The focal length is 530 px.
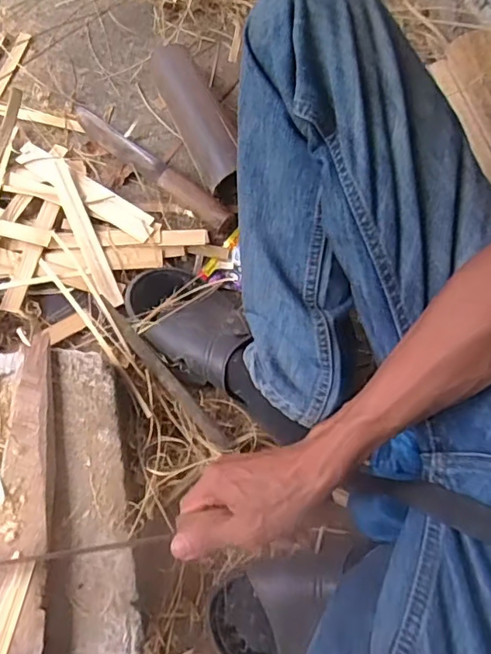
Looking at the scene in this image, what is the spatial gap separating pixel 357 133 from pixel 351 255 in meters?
0.101

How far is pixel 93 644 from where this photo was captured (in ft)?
1.714

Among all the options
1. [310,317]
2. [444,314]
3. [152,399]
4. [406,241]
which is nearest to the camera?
[444,314]

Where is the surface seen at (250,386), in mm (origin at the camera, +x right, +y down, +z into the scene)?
(0, 55, 592)

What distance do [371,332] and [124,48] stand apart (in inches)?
24.74

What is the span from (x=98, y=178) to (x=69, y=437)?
359mm

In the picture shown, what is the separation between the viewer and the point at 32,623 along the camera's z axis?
489 mm

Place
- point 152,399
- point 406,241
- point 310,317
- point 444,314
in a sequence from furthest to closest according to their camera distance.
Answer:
1. point 152,399
2. point 310,317
3. point 406,241
4. point 444,314

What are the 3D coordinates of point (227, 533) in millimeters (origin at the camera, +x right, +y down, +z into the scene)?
(-18, 151, 450)

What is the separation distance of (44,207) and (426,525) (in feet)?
1.822

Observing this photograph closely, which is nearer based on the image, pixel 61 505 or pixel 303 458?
pixel 303 458

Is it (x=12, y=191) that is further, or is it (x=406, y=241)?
(x=12, y=191)

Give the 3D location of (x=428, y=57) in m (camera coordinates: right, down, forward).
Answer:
(0.296, -0.447, 0.843)

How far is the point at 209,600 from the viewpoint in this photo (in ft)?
2.020

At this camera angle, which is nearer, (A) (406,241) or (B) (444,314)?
(B) (444,314)

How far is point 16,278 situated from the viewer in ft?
2.113

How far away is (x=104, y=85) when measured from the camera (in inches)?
29.81

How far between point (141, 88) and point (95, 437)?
1.734 feet

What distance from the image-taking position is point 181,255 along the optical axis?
2.296 ft

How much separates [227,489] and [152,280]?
28.0 centimetres

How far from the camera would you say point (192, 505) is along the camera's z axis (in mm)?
485

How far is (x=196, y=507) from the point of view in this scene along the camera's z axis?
48.3cm

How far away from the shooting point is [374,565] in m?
0.555
